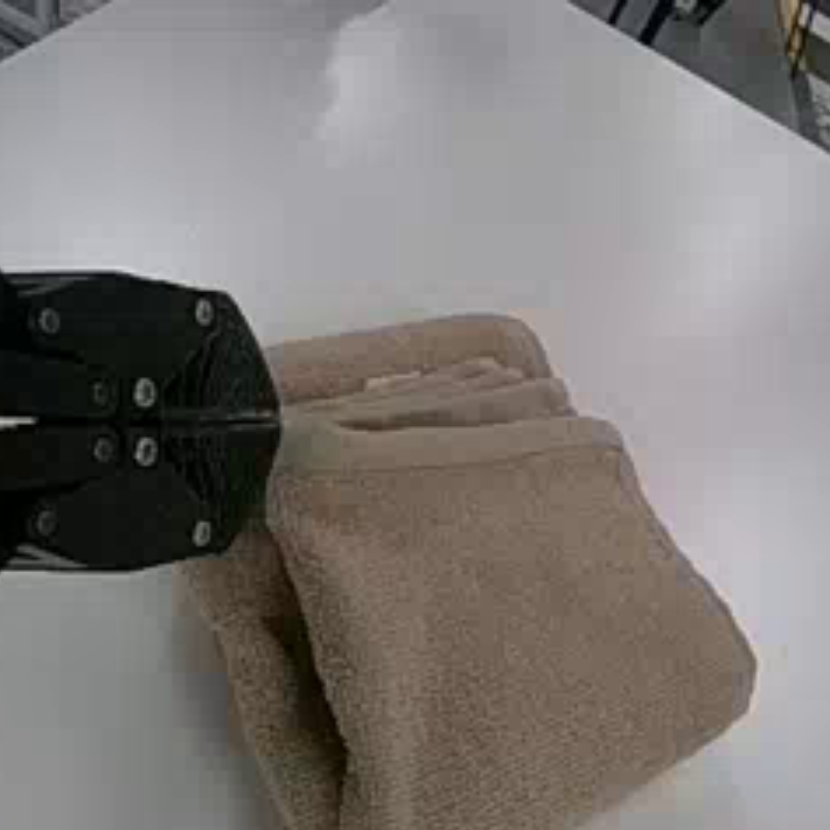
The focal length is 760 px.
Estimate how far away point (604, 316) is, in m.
0.47
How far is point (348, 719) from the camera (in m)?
0.23
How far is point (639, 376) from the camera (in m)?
0.45
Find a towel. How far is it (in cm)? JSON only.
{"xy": [488, 656], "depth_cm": 25.5}
